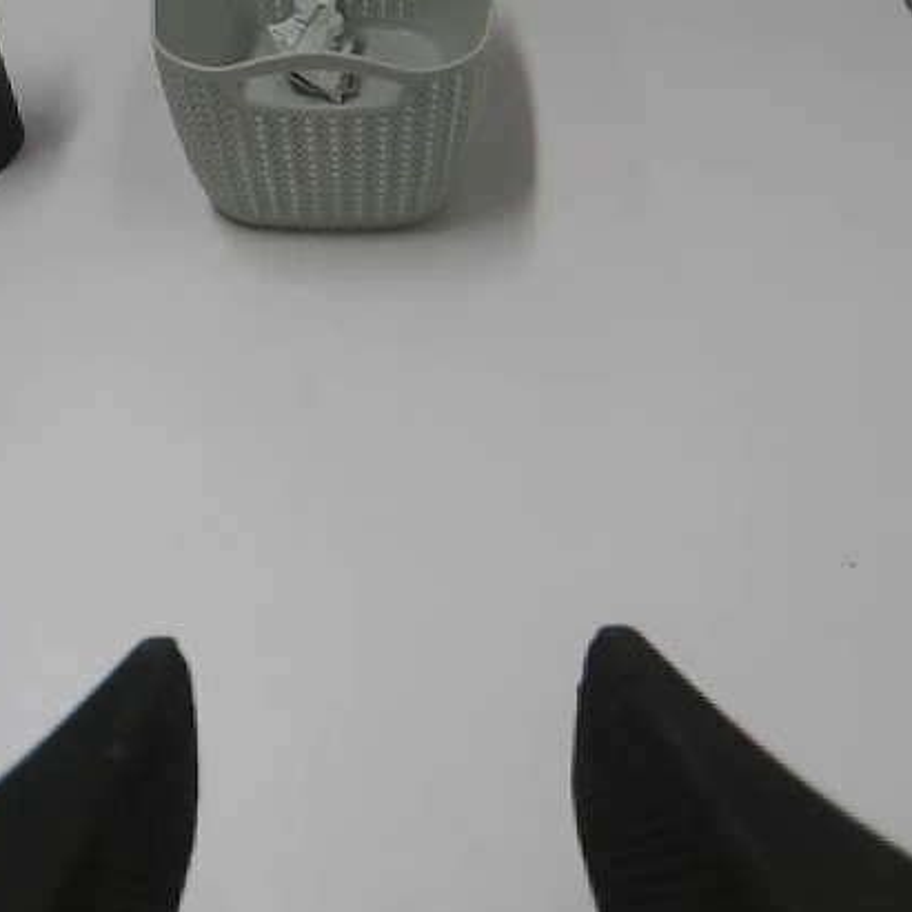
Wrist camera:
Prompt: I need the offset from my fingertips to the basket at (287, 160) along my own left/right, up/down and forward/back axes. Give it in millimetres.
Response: left: 38 / up: 8 / forward: 390

